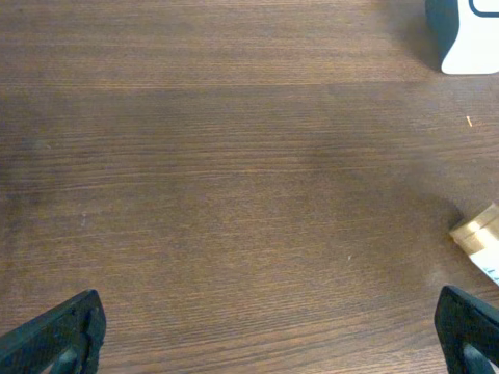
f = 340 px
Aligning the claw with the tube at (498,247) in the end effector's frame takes 18.1 centimetres right and 8.9 centimetres down.
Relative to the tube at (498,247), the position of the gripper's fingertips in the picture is lower.
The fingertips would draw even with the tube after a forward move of 15.0 centimetres.
